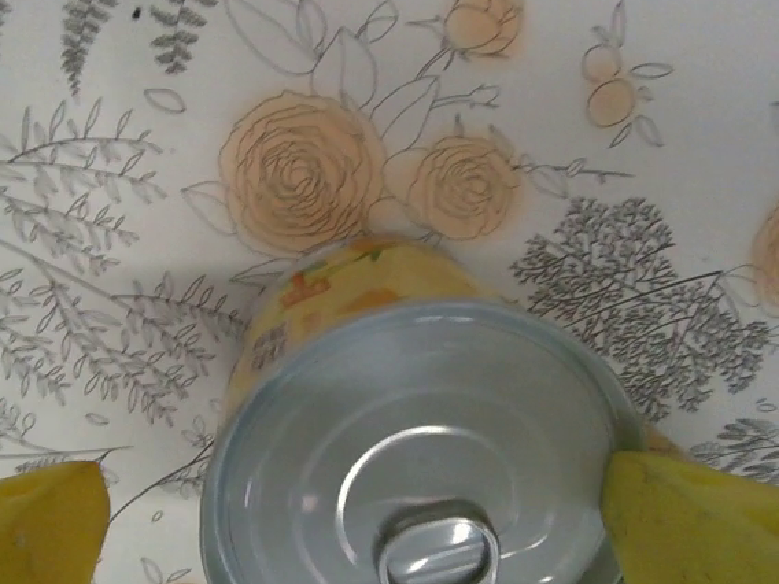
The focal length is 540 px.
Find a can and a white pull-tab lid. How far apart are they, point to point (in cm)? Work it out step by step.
Can: at (417, 440), depth ~ 8.4 cm
White pull-tab lid: at (439, 553), depth ~ 9.0 cm
Difference in the image plane ~ 2.2 cm
Depth difference = 9.0 - 8.4 = 0.6 cm
Distance = sqrt(difference in the image plane**2 + depth difference**2) = sqrt(2.2**2 + 0.6**2) = 2.3 cm
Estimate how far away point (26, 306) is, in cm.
13.2
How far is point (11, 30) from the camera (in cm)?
11.7
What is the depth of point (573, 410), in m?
0.088
